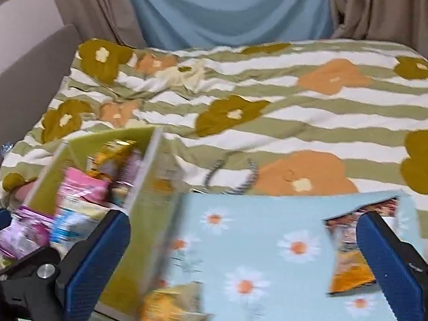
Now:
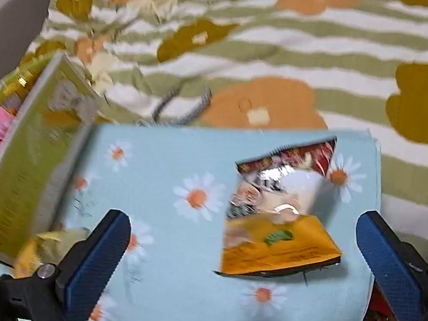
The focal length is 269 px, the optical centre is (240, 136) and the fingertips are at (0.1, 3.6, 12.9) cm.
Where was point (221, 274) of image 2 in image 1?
[331, 295]
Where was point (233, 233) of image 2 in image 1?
[346, 261]
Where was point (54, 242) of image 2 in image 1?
[175, 296]
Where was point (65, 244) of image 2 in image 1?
[186, 296]
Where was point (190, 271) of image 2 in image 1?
[303, 299]
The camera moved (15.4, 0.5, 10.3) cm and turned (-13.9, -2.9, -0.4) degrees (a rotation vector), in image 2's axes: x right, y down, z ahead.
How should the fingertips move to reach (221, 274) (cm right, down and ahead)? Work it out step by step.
Match in image 1: (331, 295)
Lens distortion: too large to triangulate
Depth ≈ 23.7 cm
Right of the camera ≈ -1.9 cm
Down from the camera ≈ 13.6 cm
From the fingertips = (right, down, depth) - fingertips = (-1.9, 13.6, 23.7) - (0.1, 3.6, 12.9) = (-2.0, 10.0, 10.8) cm
Between the fingers? no
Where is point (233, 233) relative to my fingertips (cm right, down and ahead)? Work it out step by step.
Match in image 1: (346, 261)
Lens distortion: too large to triangulate
Depth ≈ 21.5 cm
Right of the camera ≈ -0.6 cm
Down from the camera ≈ 8.1 cm
From the fingertips = (right, down, depth) - fingertips = (-0.6, 8.1, 21.5) - (0.1, 3.6, 12.9) = (-0.7, 4.5, 8.6) cm
Between the fingers? no
